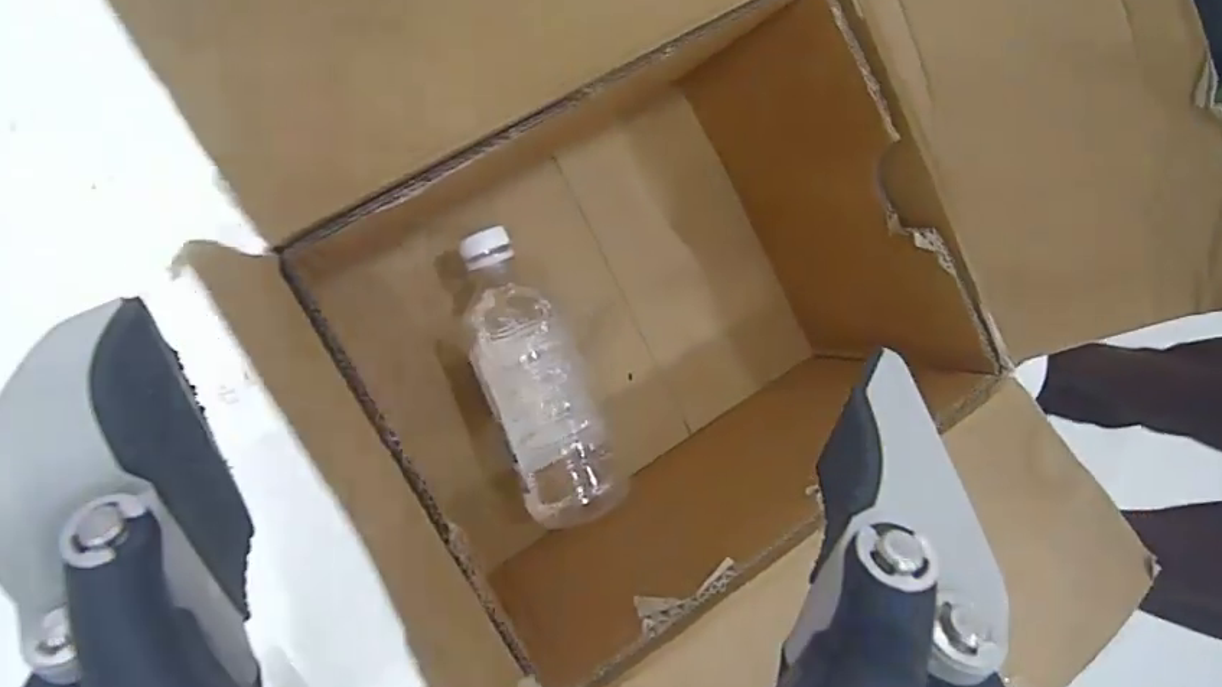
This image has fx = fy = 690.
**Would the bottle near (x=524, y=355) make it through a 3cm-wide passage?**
No

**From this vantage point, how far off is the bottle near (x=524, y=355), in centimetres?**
About 41.3cm.

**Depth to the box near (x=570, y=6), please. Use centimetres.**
Around 26.2cm.

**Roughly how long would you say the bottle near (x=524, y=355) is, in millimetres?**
184mm end to end.

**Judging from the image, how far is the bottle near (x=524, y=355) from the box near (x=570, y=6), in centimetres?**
I'd say 20.7cm.

